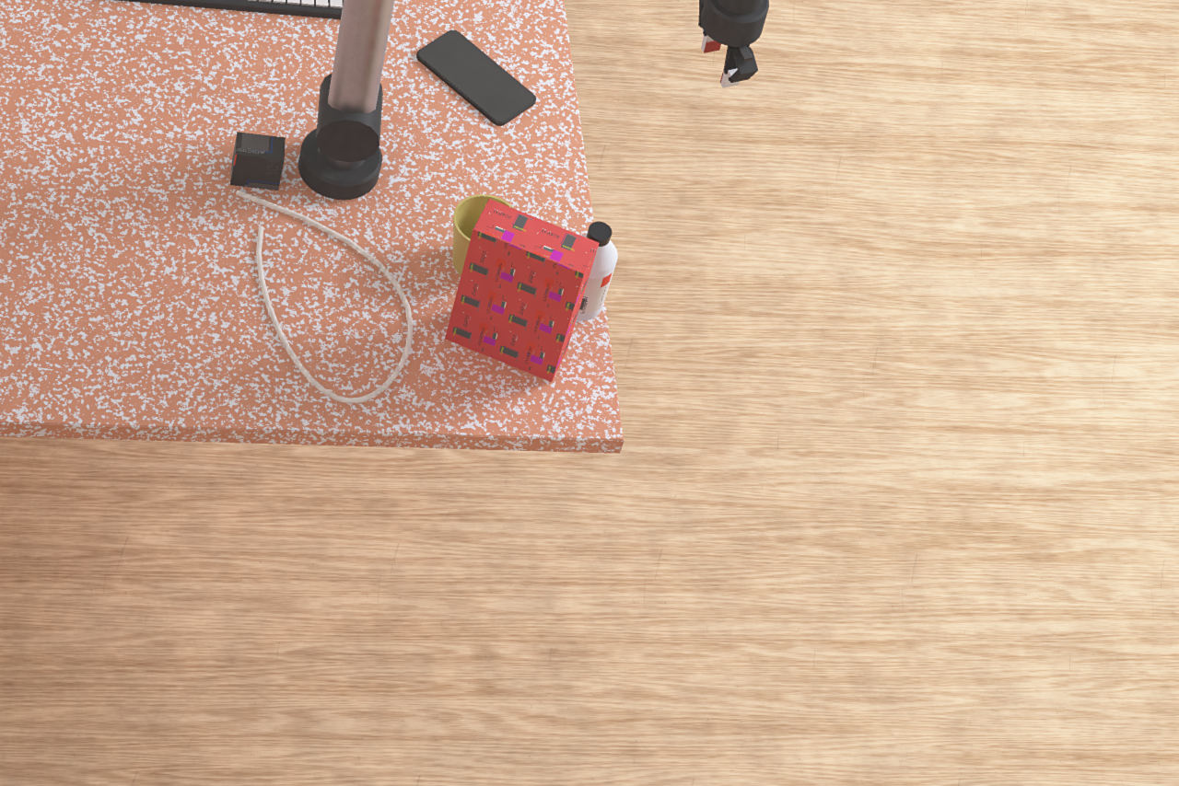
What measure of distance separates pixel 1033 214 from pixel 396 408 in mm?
1571

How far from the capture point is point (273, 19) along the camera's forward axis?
192.97 inches

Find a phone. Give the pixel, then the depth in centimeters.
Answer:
(476,77), 489.6 centimeters

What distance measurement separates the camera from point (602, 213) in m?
5.613

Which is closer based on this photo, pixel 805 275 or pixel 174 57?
pixel 174 57

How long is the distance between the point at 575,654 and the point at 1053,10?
1.579 meters

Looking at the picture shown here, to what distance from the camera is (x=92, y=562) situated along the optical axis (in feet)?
16.583

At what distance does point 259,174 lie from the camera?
15.412ft

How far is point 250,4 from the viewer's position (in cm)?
489.1

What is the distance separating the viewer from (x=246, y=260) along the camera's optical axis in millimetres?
4645

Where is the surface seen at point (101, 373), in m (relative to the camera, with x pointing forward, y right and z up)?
(4.496, -0.592, 0.024)

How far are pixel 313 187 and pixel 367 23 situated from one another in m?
0.302

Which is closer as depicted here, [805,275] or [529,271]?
[529,271]

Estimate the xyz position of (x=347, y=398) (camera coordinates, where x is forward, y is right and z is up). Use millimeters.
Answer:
(4536, -296, -6)

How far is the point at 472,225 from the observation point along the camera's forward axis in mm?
4700

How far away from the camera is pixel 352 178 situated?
15.466 ft

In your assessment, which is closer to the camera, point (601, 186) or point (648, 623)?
point (648, 623)

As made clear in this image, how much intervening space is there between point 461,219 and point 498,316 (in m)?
0.179
